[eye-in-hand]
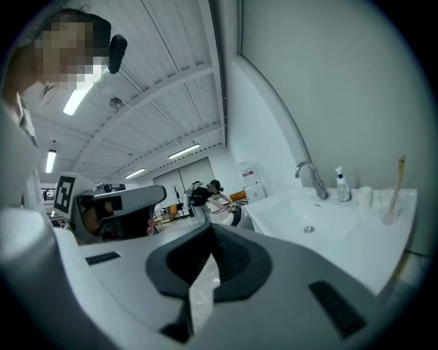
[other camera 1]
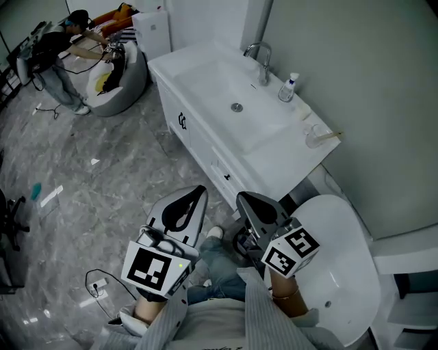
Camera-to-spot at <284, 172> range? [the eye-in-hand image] 0.99 meters
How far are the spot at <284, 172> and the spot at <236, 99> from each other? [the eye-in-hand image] 1.40 meters
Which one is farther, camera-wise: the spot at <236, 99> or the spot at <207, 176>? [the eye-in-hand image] the spot at <207, 176>
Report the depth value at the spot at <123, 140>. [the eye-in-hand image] 2.25 meters
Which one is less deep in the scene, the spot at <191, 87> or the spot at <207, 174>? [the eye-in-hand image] the spot at <191, 87>
